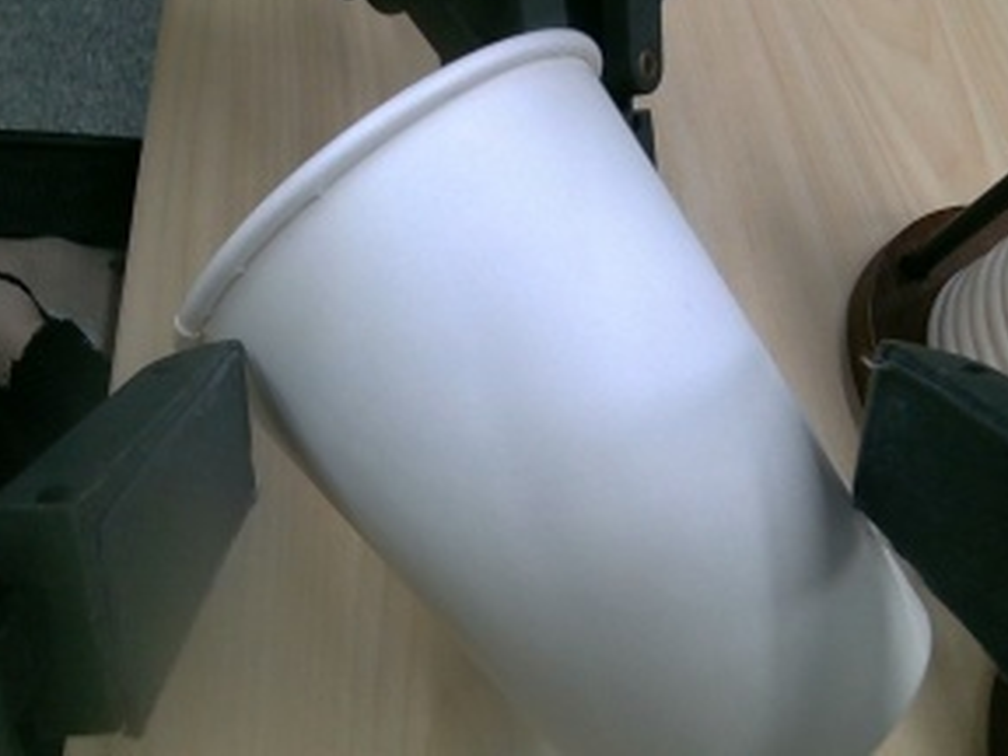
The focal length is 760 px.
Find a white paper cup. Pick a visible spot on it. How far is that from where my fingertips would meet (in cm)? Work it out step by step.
Where the fingertips would meet: pixel (545, 379), depth ≈ 11.2 cm
White paper cup: pixel (533, 411), depth ≈ 8.0 cm
Ahead = object depth - fingertip depth = 8.0 - 11.2 = -3.2 cm
Right of the fingertips ≈ -0.4 cm
Down from the fingertips ≈ 0.1 cm
Total distance = sqrt(ahead^2 + right^2 + down^2) = sqrt((-3.2)^2 + (-0.4)^2 + 0.1^2) = 3.2 cm
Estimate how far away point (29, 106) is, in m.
0.956
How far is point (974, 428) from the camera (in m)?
0.074
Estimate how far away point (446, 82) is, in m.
0.088
